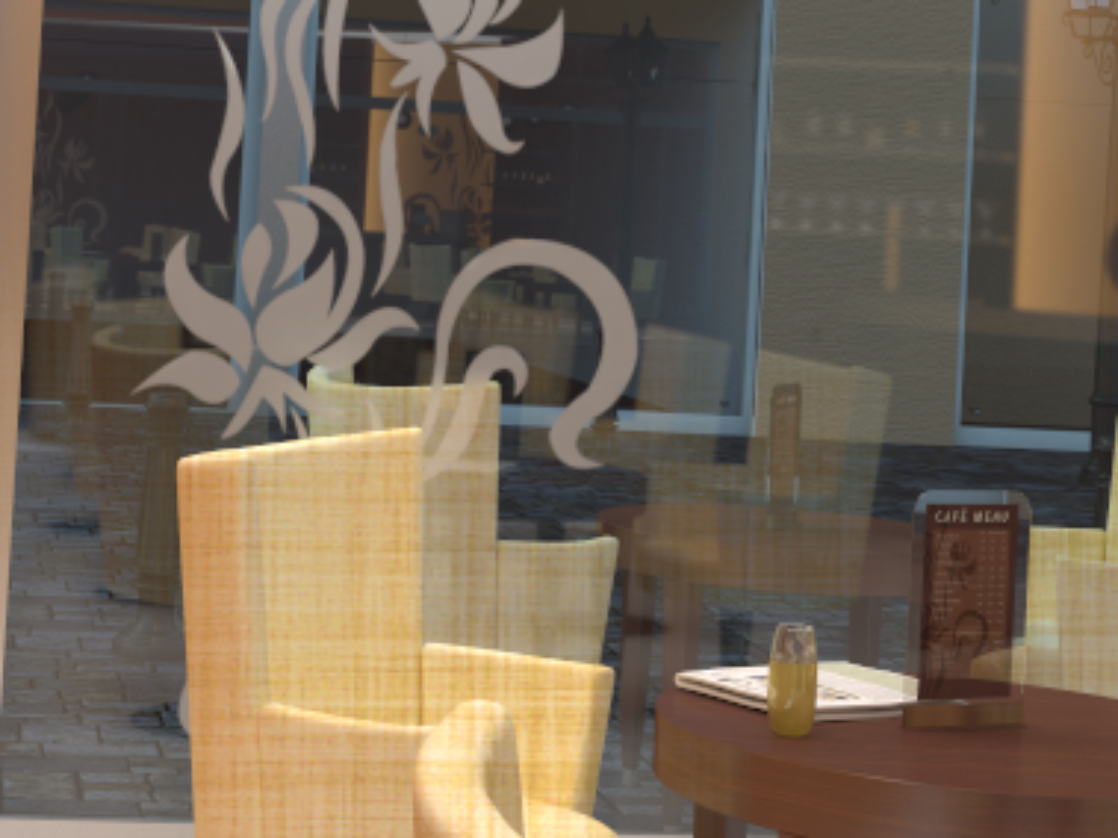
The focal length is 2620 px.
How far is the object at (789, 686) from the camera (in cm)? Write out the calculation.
Opposite edges: (795, 622), (790, 737)
Actual span ≈ 15.9 cm
Span in pixels = √((795 − 790)² + (737 − 622)²) = 115 px
Distance from the camera = focal length × actual span / span in pixels = 2620 × 15.9 / 115 = 362.2 cm
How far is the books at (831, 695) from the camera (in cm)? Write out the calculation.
Opposite edges: (676, 687), (902, 678)
Actual span ≈ 33.5 cm
Span in pixels = √((902 − 676)² + (687 − 678)²) = 226 px
Distance from the camera = focal length × actual span / span in pixels = 2620 × 33.5 / 226 = 388.4 cm
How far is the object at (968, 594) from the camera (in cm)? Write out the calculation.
Opposite edges: (972, 489), (962, 727)
Actual span ≈ 34.0 cm
Span in pixels = √((972 − 962)² + (727 − 489)²) = 238 px
Distance from the camera = focal length × actual span / span in pixels = 2620 × 34.0 / 238 = 374.3 cm
